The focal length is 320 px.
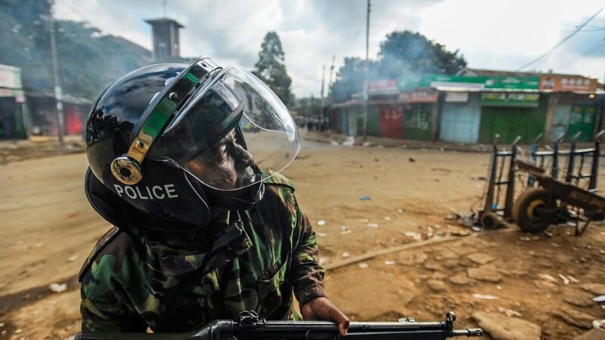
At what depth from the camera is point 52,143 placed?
63.8 ft

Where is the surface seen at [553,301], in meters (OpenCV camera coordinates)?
(2.16, 1.13, 2.78)

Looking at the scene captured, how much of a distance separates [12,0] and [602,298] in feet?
100

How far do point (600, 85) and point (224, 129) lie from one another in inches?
1099

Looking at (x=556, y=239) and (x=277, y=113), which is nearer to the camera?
(x=277, y=113)

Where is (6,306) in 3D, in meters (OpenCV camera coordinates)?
(-2.79, 1.29, 3.05)

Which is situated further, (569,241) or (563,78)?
(563,78)

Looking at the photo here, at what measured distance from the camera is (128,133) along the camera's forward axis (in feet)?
3.53

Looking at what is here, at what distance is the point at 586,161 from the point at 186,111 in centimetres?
1404

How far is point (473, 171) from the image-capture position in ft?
31.4

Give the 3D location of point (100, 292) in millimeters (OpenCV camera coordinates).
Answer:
(-641, 387, 1024)

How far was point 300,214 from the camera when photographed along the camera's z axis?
151cm

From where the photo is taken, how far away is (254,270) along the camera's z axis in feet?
3.97

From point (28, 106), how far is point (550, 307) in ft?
90.7

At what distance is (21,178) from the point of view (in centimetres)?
927

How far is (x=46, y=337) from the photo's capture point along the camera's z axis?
8.33 feet

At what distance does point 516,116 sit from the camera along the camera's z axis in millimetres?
17172

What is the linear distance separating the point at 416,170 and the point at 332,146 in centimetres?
892

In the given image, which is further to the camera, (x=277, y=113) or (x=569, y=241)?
(x=569, y=241)

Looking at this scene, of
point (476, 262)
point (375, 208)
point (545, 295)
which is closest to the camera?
point (545, 295)

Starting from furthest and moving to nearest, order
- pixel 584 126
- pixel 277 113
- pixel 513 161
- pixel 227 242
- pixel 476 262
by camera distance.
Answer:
pixel 584 126 → pixel 513 161 → pixel 476 262 → pixel 277 113 → pixel 227 242

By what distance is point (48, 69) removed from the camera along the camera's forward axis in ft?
72.9

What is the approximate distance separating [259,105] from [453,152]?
51.1 ft
